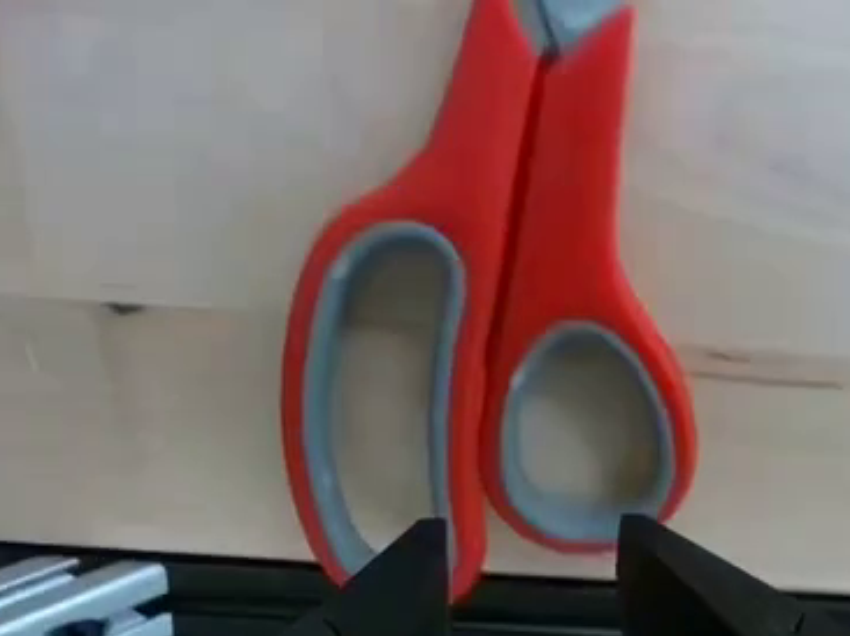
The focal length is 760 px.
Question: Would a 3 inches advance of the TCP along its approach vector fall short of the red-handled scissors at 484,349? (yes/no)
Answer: no

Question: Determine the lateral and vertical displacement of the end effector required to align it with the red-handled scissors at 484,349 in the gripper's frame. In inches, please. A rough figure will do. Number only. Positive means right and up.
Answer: 0, 1

